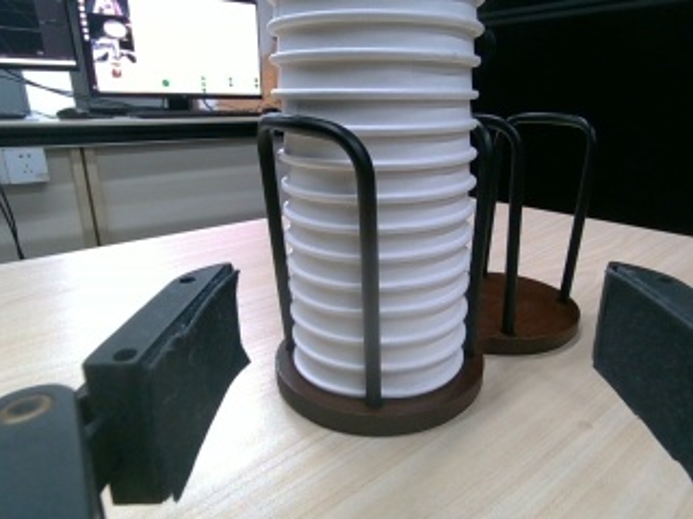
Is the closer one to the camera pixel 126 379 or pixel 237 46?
pixel 126 379

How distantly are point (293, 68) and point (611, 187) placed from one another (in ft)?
3.479

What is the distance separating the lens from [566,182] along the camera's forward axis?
1.129 meters

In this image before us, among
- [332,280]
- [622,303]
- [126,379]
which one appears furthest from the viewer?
[332,280]

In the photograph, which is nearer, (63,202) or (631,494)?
(631,494)

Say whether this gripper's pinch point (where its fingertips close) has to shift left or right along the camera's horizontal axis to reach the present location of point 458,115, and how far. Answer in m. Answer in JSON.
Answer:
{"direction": "right", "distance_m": 0.028}

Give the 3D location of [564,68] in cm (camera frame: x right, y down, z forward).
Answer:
(51.8, -45.6, 108.6)

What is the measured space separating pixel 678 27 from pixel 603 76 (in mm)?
164

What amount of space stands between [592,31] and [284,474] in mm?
1166

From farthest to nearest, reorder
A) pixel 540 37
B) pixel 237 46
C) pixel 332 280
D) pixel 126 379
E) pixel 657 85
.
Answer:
pixel 237 46 → pixel 540 37 → pixel 657 85 → pixel 332 280 → pixel 126 379

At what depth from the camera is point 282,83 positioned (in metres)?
0.186

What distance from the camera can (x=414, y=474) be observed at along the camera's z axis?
7.11 inches

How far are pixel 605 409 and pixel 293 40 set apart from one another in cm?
21.1

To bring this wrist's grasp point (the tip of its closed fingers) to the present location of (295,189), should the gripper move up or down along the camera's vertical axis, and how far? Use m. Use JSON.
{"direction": "up", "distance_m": 0.037}

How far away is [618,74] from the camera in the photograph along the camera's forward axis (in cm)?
97.5

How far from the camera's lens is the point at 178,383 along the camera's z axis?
0.074m

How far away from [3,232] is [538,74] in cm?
144.2

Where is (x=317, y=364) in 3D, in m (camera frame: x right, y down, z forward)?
(-0.013, 0.048, 0.216)

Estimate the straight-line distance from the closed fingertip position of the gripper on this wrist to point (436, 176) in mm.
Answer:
82

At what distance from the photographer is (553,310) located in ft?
0.969

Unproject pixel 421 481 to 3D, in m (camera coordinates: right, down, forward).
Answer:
(0.029, 0.085, 0.177)

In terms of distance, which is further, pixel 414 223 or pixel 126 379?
pixel 414 223

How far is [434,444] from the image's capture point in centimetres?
19.6

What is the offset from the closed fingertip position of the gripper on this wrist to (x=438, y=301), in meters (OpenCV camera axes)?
(0.024, 0.010, 0.086)

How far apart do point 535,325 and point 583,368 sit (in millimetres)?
37

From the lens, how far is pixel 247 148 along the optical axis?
5.313ft

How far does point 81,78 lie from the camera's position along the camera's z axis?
1630 millimetres
